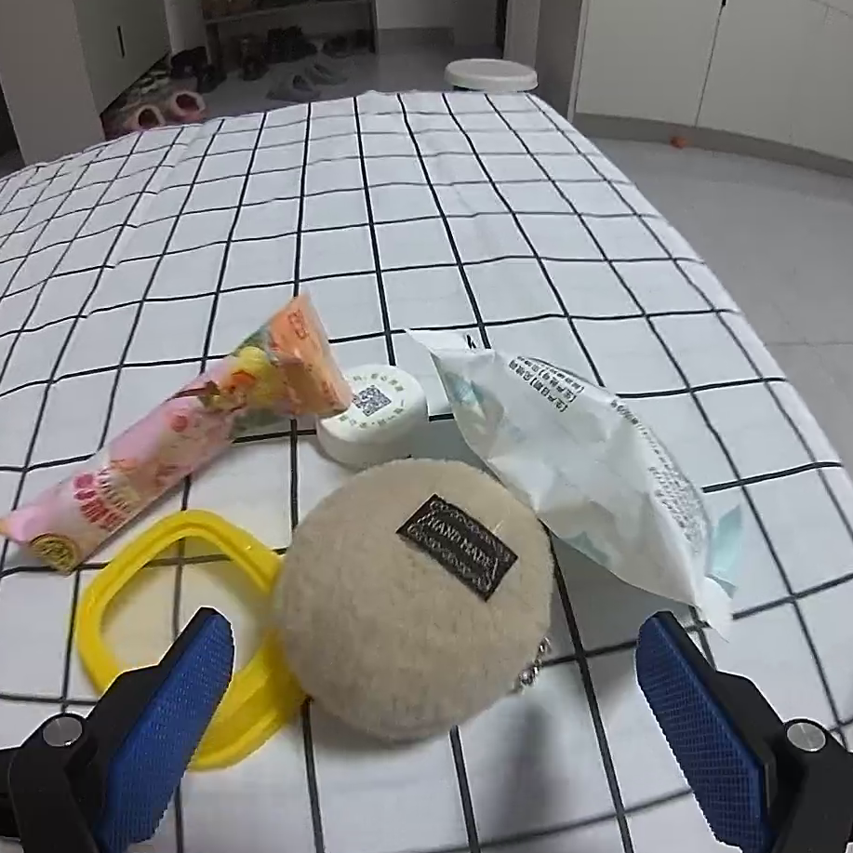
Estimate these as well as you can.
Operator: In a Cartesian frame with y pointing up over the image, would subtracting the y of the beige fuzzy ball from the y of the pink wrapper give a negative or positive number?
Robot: positive
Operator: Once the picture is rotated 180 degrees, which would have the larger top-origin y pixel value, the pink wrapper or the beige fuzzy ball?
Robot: the pink wrapper
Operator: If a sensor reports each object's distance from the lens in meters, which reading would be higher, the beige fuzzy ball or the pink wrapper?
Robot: the pink wrapper
